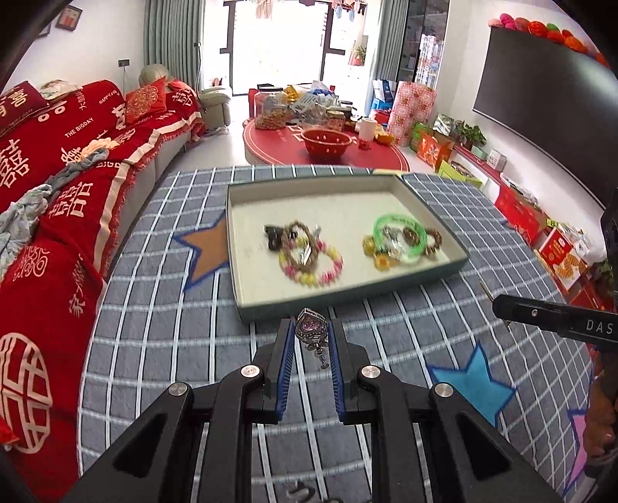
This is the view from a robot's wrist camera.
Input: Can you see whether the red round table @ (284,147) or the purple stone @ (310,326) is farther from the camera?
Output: The red round table is deeper.
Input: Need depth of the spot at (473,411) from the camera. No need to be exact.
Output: Around 5 cm.
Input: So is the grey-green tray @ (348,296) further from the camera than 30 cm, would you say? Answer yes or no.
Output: no
